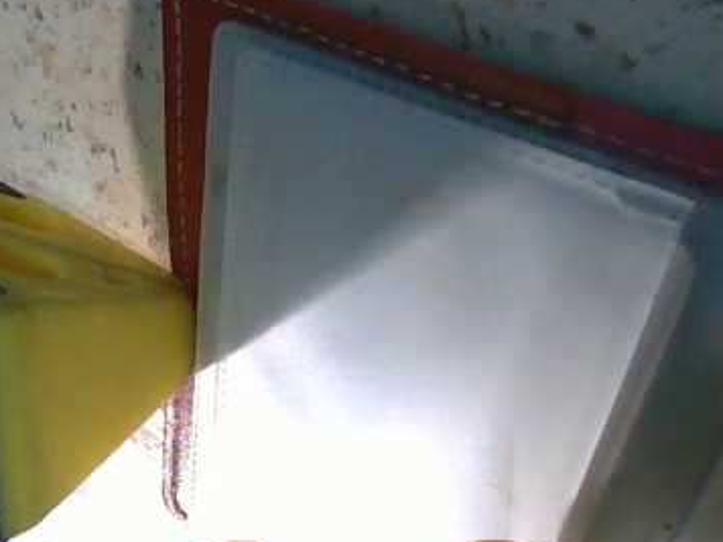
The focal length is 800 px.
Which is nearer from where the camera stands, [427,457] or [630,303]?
[630,303]

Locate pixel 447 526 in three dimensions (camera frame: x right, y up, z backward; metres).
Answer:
(0.011, -0.034, -0.105)

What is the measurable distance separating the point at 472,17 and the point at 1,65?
3.88 inches

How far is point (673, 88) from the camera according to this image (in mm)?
75

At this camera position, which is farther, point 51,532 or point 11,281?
point 51,532

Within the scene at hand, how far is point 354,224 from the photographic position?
0.319 ft

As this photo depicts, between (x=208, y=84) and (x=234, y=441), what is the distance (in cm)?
5.7

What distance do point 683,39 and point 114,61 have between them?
0.086m

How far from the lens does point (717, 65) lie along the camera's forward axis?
2.84 inches

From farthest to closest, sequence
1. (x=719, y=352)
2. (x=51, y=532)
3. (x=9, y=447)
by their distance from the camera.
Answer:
(x=51, y=532)
(x=9, y=447)
(x=719, y=352)

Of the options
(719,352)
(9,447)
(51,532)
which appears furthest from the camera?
(51,532)

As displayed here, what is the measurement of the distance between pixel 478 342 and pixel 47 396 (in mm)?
54

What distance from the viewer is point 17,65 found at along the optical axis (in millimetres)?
142

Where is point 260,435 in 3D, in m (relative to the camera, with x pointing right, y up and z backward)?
(-0.016, -0.026, -0.123)

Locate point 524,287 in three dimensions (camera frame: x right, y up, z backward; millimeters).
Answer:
(17, -2, -85)

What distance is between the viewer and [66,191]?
0.146 meters

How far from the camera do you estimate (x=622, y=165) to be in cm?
7.7

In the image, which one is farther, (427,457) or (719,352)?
(427,457)

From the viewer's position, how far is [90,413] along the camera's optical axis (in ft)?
0.353

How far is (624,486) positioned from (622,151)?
0.037 metres

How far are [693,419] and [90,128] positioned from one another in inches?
4.09

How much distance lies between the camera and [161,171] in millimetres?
127

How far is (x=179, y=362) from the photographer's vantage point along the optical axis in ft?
0.407
